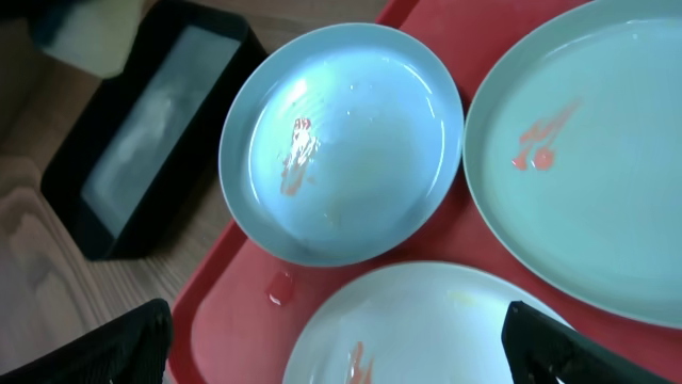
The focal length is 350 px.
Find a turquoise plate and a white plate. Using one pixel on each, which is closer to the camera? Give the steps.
Turquoise plate: pixel (342, 139), depth ≈ 26.4 cm
White plate: pixel (422, 309), depth ≈ 21.2 cm
Compare the depths: 21.2 < 26.4
Closer: white plate
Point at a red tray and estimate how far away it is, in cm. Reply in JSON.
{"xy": [238, 332], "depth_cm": 26.6}
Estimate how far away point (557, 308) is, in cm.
18.5
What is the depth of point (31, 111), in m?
0.562
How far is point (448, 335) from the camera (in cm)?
20.1
